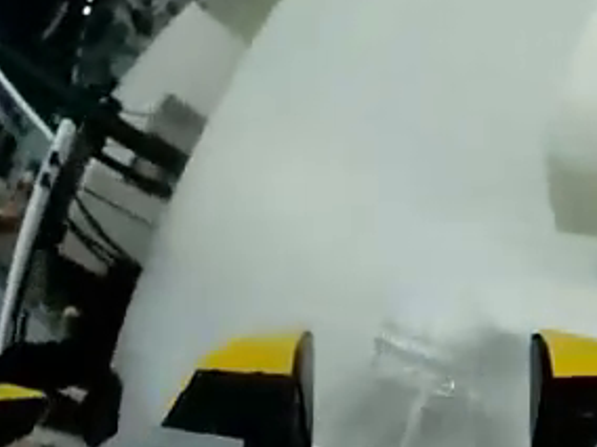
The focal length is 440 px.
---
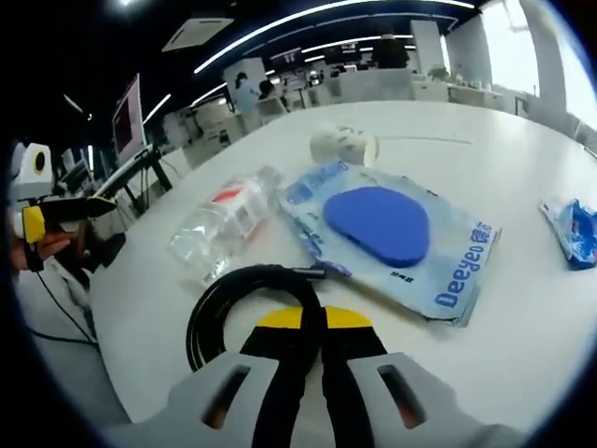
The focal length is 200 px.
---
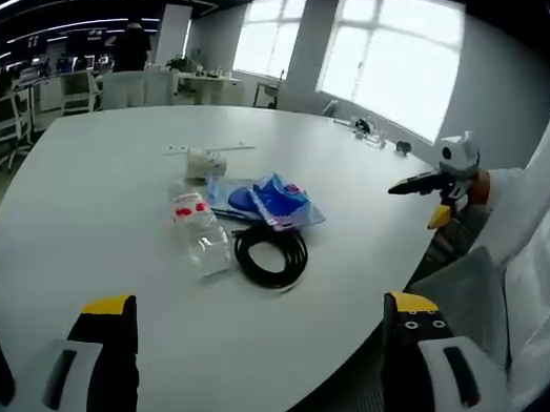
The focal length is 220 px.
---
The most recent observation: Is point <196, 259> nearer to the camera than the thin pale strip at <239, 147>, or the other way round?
Point <196, 259>
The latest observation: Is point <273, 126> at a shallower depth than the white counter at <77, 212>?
No
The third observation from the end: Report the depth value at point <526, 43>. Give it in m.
0.175 metres
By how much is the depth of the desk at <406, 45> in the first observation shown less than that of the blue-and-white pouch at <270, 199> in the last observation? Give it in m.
0.148 metres
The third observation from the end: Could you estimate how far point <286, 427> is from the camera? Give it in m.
0.076 metres
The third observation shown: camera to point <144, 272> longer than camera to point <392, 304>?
Yes
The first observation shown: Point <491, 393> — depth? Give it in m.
0.134 metres
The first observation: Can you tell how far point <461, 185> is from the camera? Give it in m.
0.178 metres
